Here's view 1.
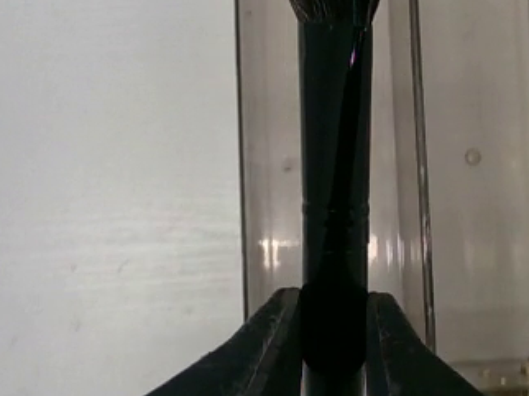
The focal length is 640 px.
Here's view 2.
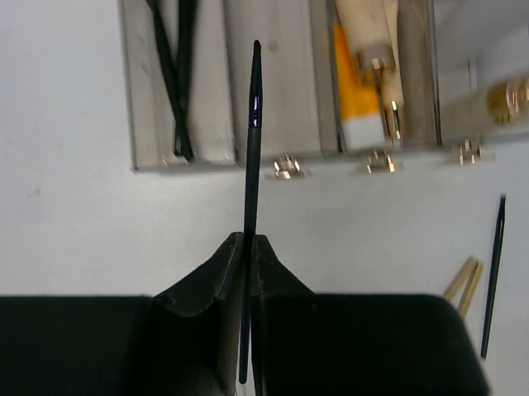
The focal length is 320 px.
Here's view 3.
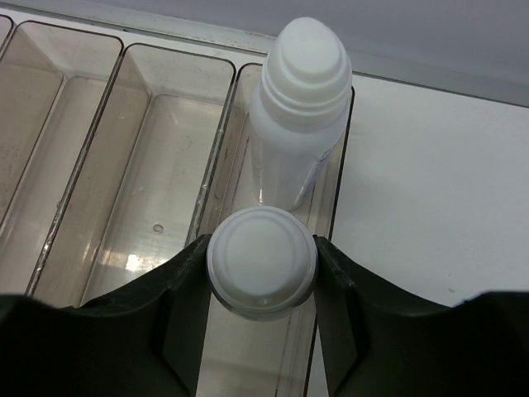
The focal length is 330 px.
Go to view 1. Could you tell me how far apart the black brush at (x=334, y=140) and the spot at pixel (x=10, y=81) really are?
10.1 in

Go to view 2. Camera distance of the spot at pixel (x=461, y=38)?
10.0 in

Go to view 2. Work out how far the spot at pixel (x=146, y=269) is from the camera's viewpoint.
12.0 in

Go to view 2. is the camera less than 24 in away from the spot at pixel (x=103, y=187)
Yes

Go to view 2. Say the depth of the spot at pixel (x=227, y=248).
4.9 in

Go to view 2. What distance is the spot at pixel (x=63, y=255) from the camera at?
11.9 in

